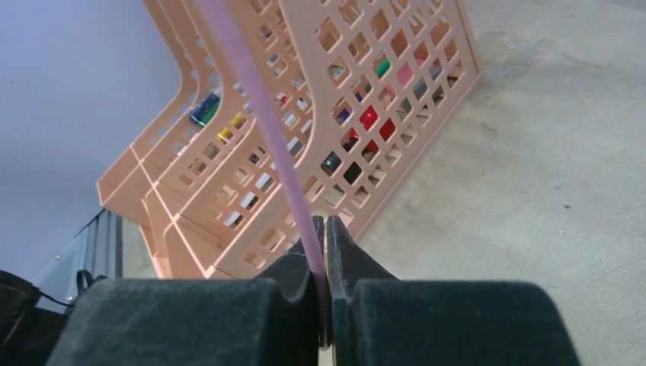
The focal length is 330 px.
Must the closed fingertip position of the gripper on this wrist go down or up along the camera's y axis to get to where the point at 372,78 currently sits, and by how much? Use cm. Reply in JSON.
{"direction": "up", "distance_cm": 8.6}

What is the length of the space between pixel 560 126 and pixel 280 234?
20.6 centimetres

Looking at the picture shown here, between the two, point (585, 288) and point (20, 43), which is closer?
point (585, 288)

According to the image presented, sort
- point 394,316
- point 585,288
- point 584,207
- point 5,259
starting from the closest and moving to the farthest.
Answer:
1. point 394,316
2. point 585,288
3. point 584,207
4. point 5,259

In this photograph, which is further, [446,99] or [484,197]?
[446,99]

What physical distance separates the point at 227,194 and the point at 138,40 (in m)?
0.387

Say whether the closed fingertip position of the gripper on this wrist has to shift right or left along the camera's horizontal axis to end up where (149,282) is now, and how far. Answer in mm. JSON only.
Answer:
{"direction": "left", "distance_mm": 17}

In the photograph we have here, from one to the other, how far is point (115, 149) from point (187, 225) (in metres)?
0.414

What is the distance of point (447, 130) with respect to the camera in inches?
10.75

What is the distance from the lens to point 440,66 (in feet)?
0.832

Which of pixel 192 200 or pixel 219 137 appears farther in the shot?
pixel 219 137

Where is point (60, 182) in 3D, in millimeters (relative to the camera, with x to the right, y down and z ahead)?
(-445, -10, 542)

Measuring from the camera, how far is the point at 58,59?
47.0 centimetres

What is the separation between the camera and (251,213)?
28.8 centimetres

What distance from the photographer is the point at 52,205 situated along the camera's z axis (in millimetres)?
553

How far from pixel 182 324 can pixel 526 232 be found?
212 mm

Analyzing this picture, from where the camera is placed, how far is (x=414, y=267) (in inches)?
8.74

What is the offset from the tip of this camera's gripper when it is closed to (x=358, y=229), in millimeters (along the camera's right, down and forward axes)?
(24, 16, 105)

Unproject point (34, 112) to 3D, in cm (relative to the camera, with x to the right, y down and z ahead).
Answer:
(-43.6, -11.3, 48.4)

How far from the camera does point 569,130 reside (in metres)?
0.217

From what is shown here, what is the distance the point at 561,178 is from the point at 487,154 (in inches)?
1.99

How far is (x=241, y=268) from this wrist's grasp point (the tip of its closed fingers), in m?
0.079

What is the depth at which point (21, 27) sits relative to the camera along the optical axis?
43.8cm

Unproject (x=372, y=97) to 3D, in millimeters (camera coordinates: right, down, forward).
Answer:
(29, -60, 219)

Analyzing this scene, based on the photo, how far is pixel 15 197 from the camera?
1.711 feet

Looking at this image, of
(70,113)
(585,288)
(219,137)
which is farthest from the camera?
(70,113)

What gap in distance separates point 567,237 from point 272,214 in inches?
6.67
